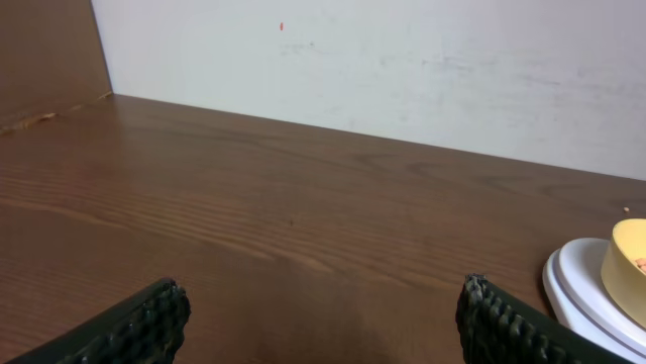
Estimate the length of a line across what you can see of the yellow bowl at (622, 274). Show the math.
True span ≈ 8.0 cm
Edges: (623, 220), (623, 310)
Span in the image = 310 − 220 = 90 px
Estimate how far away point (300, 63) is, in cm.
56.7
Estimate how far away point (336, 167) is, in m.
0.49
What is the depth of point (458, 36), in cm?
50.7
